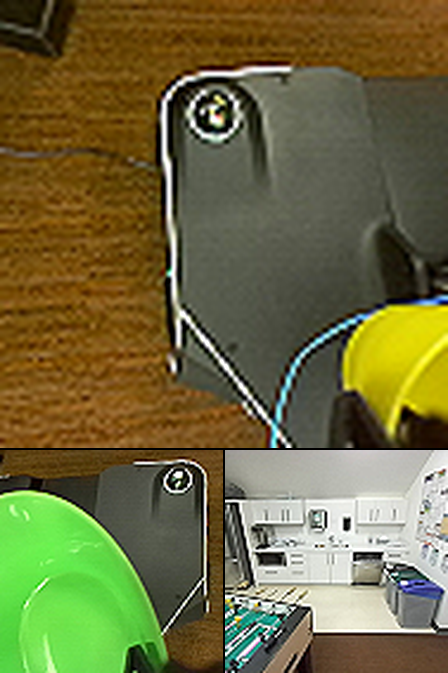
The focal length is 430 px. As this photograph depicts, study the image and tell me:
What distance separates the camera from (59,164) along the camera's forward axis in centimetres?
74.1

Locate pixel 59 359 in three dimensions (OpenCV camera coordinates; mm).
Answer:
(-246, 208, 707)

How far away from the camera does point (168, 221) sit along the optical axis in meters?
0.43

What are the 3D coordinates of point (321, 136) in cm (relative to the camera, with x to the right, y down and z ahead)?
(10.6, -9.6, 45.9)

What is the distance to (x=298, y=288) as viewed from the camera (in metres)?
0.42

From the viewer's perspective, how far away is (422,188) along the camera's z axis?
1.582ft

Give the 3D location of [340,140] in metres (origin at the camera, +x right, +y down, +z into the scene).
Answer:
(0.127, -0.091, 0.457)

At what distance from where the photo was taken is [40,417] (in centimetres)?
69.9

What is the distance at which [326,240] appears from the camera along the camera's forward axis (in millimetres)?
428

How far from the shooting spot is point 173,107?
0.46 m

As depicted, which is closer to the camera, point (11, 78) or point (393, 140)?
point (393, 140)

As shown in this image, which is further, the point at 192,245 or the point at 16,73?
the point at 16,73

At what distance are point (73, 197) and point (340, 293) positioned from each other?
495 millimetres

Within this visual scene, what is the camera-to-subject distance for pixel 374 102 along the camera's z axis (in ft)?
1.71

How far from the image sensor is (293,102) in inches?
18.41

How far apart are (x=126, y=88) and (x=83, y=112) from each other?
3.17 inches

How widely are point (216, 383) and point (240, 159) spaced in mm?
221

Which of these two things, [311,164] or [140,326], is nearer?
[311,164]

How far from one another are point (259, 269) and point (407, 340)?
290 millimetres

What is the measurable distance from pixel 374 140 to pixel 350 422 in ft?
1.29

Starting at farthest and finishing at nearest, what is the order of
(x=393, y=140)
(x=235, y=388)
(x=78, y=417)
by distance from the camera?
(x=78, y=417) → (x=393, y=140) → (x=235, y=388)

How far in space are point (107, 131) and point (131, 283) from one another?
0.26 m

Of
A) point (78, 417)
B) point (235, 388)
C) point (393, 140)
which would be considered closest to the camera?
point (235, 388)
